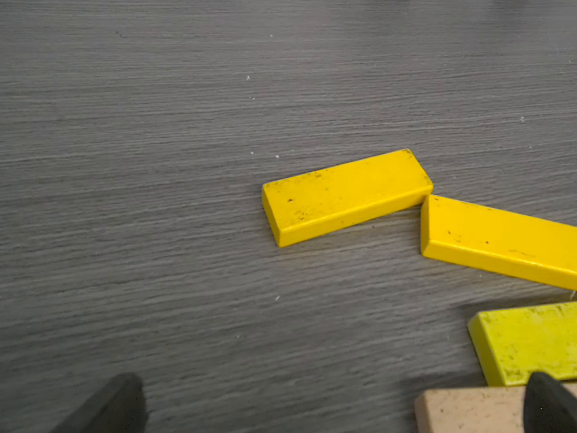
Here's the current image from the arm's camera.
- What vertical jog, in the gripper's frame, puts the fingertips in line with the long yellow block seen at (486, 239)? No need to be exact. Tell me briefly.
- You'd move 3 centimetres down.
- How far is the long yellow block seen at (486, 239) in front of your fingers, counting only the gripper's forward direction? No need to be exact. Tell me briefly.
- It's 10 centimetres.
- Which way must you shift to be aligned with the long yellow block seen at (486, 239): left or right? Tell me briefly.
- Should be right.
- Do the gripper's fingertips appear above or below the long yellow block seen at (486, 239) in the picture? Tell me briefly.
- In the picture, the gripper's fingertips are below the long yellow block seen at (486, 239).
